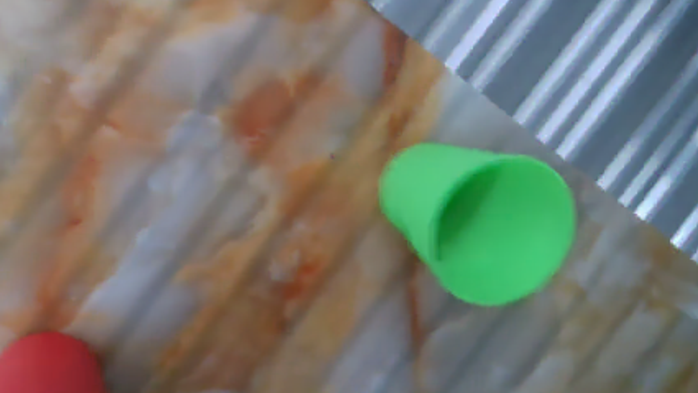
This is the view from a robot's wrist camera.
How much distance separates the camera from the point at (684, 160) (m)? 0.499 m
Tell me whether the point at (488, 275) is closer to the camera than the point at (592, 45). yes
Please compute the straight-line distance between the point at (684, 160) and the point at (483, 380). Give it in m. 0.195 m
Tell me the distance between the camera and the point at (601, 209). Give it in m. 0.484 m
So how far away from us is the point at (298, 365) in this picture (m)? 0.438 m
Is the point at (462, 142) at less than 0.8 m from the camera? yes
The point at (601, 209) from the point at (488, 275), distance (m)? 0.139 m
